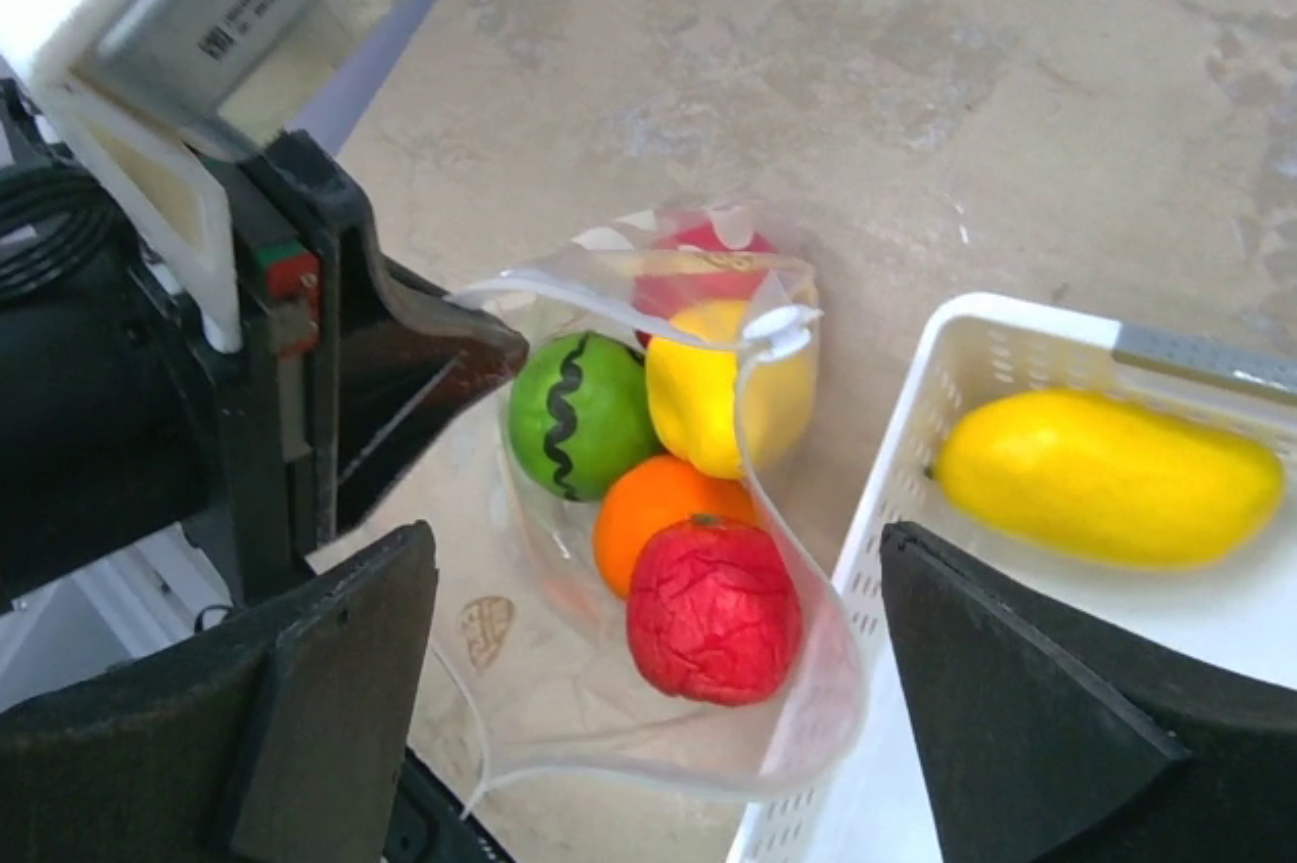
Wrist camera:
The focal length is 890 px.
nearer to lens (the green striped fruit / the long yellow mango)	The long yellow mango.
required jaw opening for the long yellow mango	6cm.
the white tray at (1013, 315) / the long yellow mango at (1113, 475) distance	7cm.
